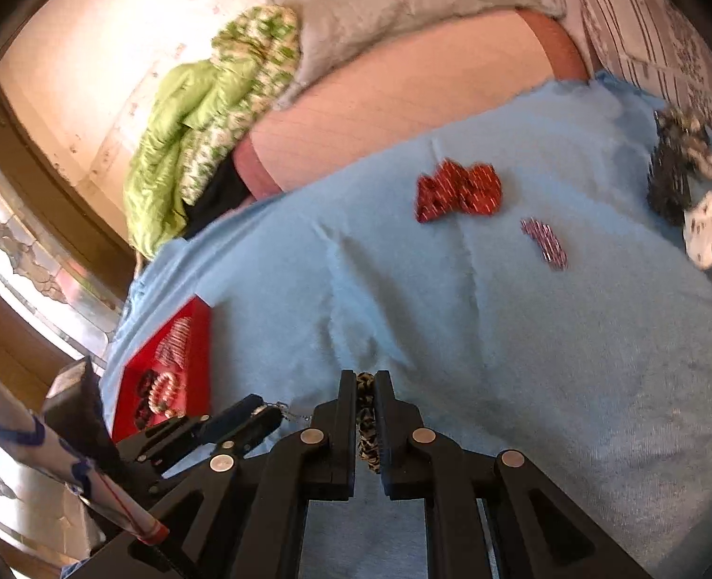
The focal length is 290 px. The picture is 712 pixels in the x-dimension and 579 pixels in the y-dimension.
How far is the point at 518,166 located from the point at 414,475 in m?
0.325

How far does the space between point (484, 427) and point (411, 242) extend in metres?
0.185

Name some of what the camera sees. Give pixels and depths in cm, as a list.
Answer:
- red scrunchie (459,193): 24.6 cm

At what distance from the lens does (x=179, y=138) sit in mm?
613

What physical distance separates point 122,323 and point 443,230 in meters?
0.926

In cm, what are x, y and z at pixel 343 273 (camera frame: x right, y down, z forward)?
(-1.3, -1.6, 29.9)

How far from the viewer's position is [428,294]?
0.748 feet

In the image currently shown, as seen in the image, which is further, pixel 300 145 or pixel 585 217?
pixel 300 145

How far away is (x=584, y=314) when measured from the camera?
0.146 metres

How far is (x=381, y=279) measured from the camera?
266mm

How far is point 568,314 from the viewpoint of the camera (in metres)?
0.153

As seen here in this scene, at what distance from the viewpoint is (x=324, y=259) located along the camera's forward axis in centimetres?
33.7

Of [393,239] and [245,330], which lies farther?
[245,330]

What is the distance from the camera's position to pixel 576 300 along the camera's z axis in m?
0.155

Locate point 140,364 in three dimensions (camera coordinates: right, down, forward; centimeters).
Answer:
(-40.7, 13.5, 41.9)

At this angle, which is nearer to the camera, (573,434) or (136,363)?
(573,434)

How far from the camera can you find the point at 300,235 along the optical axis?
16.17 inches

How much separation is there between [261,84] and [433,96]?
13.69 inches
